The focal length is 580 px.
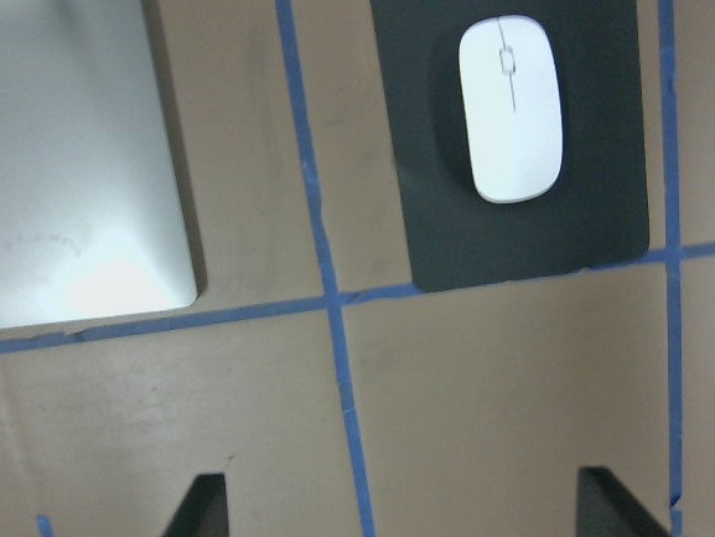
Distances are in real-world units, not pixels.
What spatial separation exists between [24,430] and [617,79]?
0.473 meters

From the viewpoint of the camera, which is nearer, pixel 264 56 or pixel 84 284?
pixel 264 56

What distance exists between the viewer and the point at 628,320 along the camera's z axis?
407mm

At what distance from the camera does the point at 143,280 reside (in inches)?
15.13

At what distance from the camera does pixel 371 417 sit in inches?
16.45

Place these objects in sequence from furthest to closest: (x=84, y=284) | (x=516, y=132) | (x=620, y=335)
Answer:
(x=620, y=335) → (x=84, y=284) → (x=516, y=132)

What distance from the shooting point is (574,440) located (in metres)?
0.427

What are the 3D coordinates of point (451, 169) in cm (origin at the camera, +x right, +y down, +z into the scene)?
(6.2, -6.5, 37.8)

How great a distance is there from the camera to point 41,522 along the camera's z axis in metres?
0.429

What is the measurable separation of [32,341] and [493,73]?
1.159 ft

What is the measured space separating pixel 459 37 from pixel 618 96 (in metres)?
0.110

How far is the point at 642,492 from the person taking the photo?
1.438 ft

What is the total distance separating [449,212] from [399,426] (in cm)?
15.9

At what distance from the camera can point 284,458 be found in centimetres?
42.3

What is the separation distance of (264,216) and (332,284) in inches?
2.56

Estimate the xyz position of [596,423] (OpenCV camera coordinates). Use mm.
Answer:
(177, 115, 424)

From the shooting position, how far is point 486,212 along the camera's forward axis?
38.5 centimetres

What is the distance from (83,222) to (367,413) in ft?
0.767

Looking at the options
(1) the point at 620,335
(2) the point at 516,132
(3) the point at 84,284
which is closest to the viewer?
(2) the point at 516,132

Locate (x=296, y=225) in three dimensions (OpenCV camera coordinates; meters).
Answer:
(-0.041, -0.029, 0.384)

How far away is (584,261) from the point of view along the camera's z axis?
1.295ft

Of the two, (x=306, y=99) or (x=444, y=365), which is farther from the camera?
(x=444, y=365)

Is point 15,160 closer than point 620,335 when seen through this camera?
Yes
